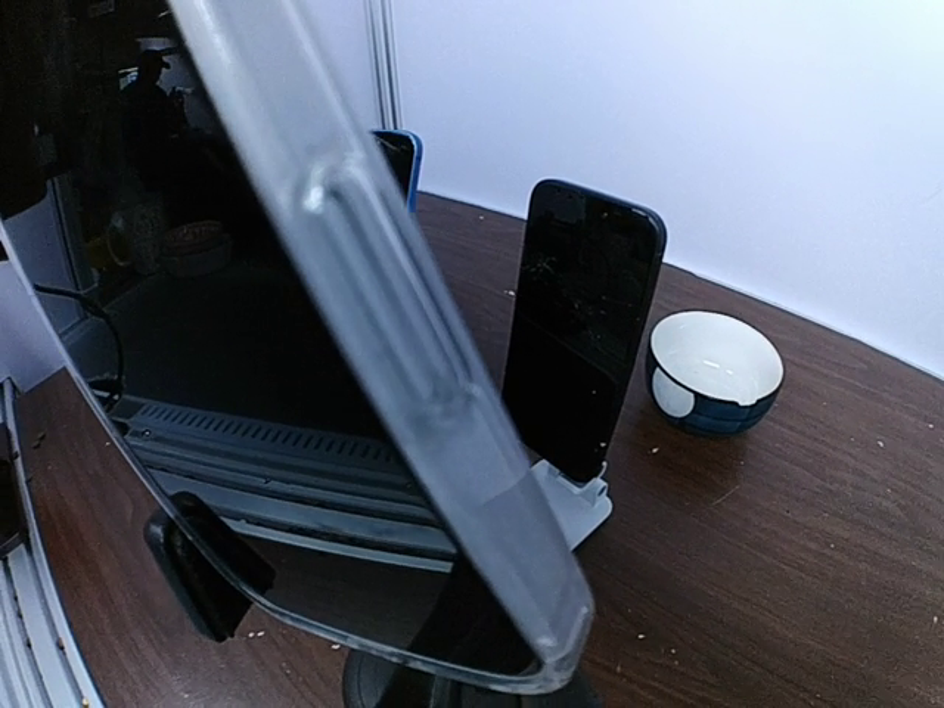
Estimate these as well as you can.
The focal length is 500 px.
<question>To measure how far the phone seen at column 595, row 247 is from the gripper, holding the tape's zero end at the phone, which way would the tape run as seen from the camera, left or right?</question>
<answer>Left</answer>
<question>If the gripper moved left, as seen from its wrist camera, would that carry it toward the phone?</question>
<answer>No</answer>
